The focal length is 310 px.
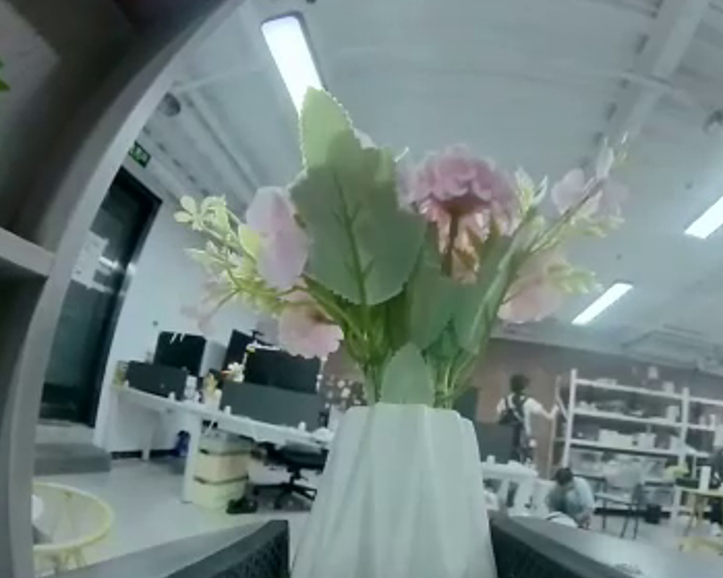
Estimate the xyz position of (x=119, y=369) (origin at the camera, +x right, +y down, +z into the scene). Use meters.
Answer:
(-2.316, 0.643, 2.516)

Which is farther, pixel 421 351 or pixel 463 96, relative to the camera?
pixel 463 96

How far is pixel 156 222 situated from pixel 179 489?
257.4cm

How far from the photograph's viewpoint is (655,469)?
2.77 meters

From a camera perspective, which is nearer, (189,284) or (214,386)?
(214,386)

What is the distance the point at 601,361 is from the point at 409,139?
4.08 m

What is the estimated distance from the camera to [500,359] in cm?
425.3

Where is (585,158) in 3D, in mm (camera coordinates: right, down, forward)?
(1541, -1008, 1945)

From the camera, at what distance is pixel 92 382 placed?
2.29m

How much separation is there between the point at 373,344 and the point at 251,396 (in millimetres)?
2230

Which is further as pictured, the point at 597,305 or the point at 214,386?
the point at 597,305

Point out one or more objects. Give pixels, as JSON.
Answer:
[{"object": "blooms", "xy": [429, 245]}]

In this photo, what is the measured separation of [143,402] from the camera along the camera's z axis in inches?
91.28

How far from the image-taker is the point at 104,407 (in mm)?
2344

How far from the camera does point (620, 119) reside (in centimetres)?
155.5

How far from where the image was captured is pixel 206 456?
2.00 metres

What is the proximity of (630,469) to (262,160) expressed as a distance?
5.60 metres

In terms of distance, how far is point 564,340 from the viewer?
411.4 cm
